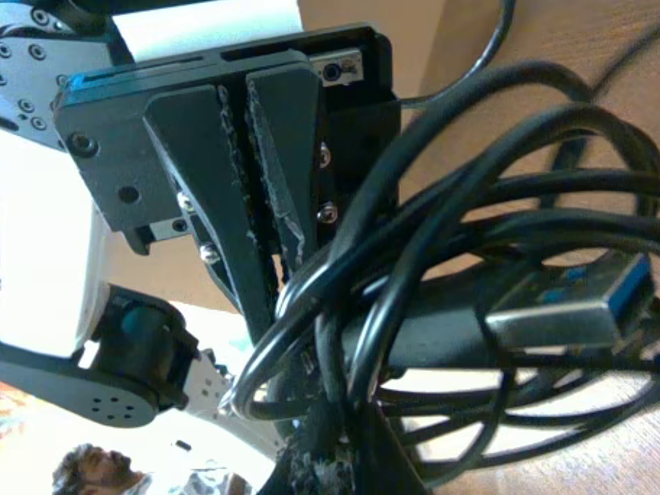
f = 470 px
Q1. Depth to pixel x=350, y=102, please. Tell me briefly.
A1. Pixel x=350, y=102 is at a depth of 15.7 centimeters.

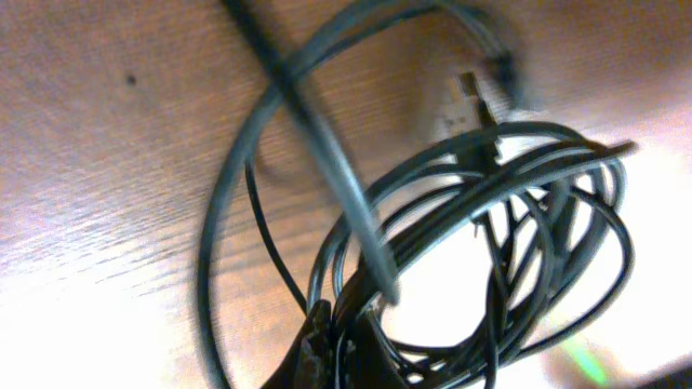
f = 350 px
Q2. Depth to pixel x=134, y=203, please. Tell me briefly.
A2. Pixel x=134, y=203 is at a depth of 12.4 centimeters.

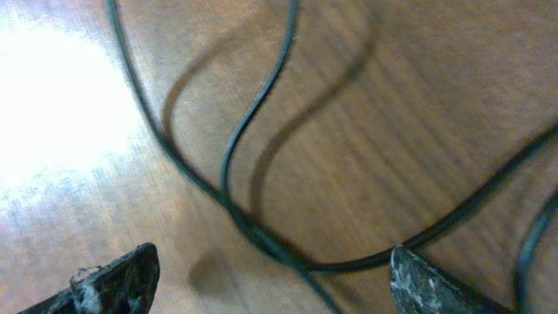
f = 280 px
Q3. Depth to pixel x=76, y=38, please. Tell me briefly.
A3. Pixel x=76, y=38 is at a depth of 12.4 centimeters.

